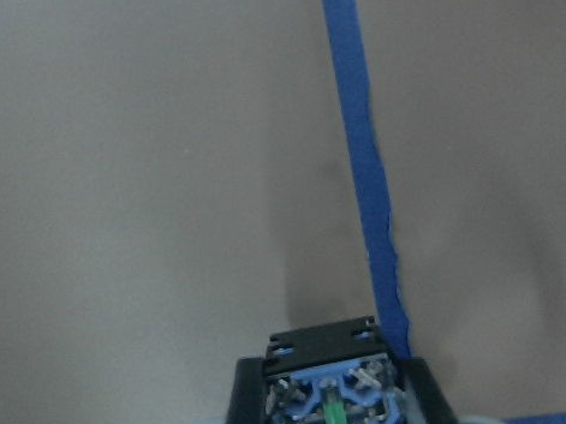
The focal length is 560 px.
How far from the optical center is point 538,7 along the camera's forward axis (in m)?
0.157

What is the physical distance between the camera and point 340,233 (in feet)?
0.566

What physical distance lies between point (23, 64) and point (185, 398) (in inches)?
4.82

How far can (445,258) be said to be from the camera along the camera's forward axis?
16.9cm

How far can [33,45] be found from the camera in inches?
7.16

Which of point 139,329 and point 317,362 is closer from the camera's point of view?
point 317,362

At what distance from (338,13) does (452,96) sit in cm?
4.2

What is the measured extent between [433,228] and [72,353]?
12.6 cm

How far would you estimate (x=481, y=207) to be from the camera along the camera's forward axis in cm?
16.5

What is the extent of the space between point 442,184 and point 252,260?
0.063 m

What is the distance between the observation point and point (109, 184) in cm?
18.3

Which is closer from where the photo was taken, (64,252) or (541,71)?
(541,71)

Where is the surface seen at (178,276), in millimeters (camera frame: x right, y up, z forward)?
(-34, -21, 182)

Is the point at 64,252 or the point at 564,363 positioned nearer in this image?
the point at 564,363

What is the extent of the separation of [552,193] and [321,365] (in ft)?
0.274

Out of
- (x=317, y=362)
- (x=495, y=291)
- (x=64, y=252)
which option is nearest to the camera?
(x=317, y=362)

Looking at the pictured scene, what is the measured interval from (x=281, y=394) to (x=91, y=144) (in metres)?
0.100

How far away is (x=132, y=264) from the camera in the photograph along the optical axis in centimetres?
18.4

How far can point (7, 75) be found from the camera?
0.605ft

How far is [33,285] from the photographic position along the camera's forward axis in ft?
0.626

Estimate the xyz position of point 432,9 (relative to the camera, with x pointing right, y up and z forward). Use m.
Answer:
(0.044, 0.060, 0.161)

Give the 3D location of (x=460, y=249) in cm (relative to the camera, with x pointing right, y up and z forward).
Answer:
(5.3, -1.1, 16.8)

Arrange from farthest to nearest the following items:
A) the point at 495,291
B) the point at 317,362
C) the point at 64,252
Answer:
the point at 64,252 > the point at 495,291 > the point at 317,362
